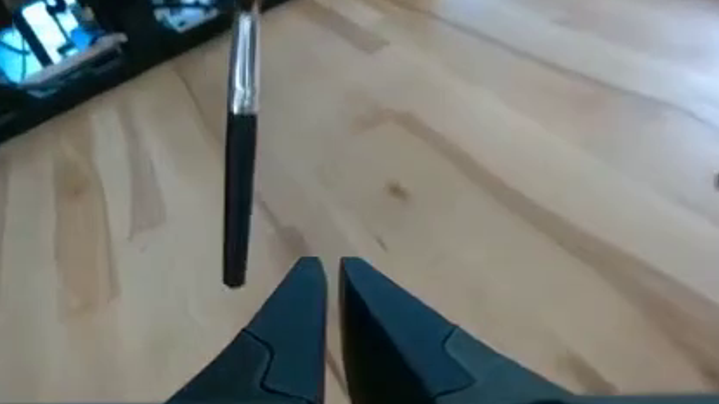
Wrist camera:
(1) How far away from the viewer does the spot at pixel (104, 316) sit?
Solution: 31.8 centimeters.
(2) How far away from the viewer does the spot at pixel (382, 382) sit?
Solution: 7.9 centimeters.
(3) How far away from the viewer does the spot at pixel (563, 97) sit?
Solution: 35.9 centimeters.
(4) How far away from the viewer does the spot at pixel (420, 61) sit?
Solution: 44.1 centimeters.
(5) How far away from the viewer does the spot at pixel (536, 106) sit?
Solution: 36.0 centimeters.
(6) How far away from the viewer does the spot at pixel (484, 127) sit?
Solution: 35.8 centimeters.
(7) For this image, determine the depth of the spot at pixel (205, 312).
Solution: 30.1 centimeters.
(8) Please estimate how far the spot at pixel (563, 97) lies from the spot at pixel (104, 316).
Solution: 30.6 centimeters.
